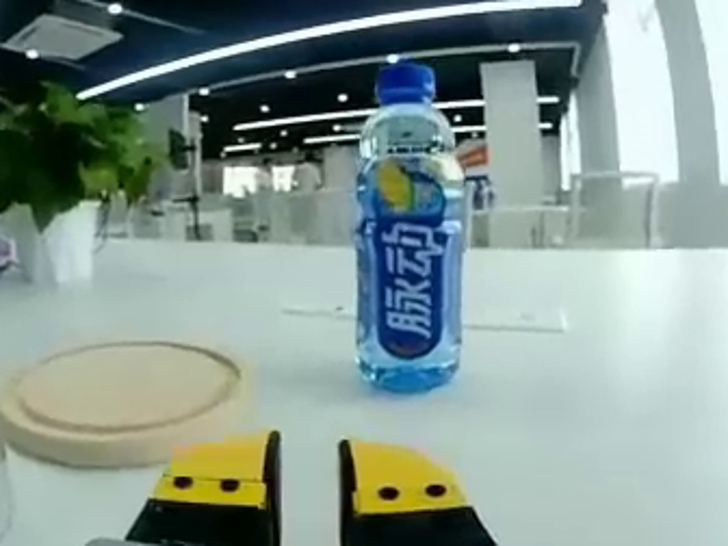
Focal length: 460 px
### Would point (37, 133) be farther from the viewpoint than point (178, 16)?
No.

### Which of these is closer to the viewer: point (505, 72) or point (336, 20)?
Point (336, 20).

### Ranking point (694, 85) and point (451, 414) by distance from the camera, which comes out farther?
Point (694, 85).

